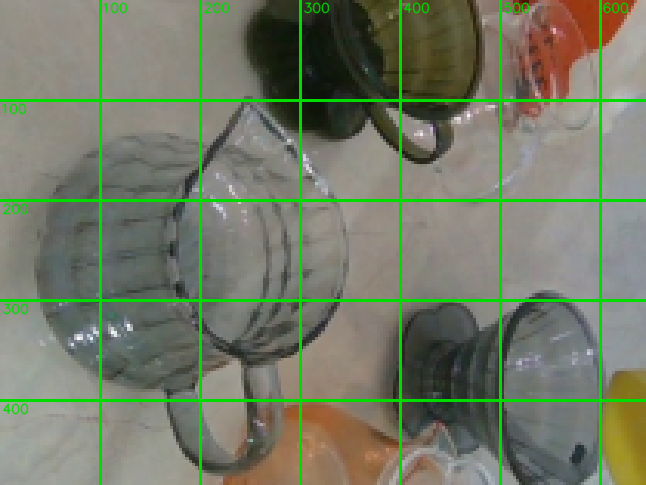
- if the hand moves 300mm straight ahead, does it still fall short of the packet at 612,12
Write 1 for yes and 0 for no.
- 1
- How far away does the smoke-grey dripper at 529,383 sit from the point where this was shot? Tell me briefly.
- About 387mm.
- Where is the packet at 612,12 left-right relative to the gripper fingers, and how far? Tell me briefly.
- Probably 235mm to the right.
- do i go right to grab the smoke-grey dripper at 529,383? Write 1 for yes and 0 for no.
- 1
